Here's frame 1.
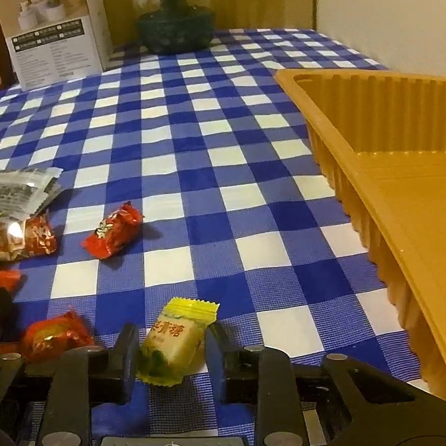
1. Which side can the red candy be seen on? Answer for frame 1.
left
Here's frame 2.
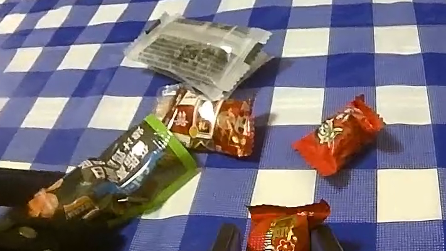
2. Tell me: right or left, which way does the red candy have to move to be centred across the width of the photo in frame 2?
left
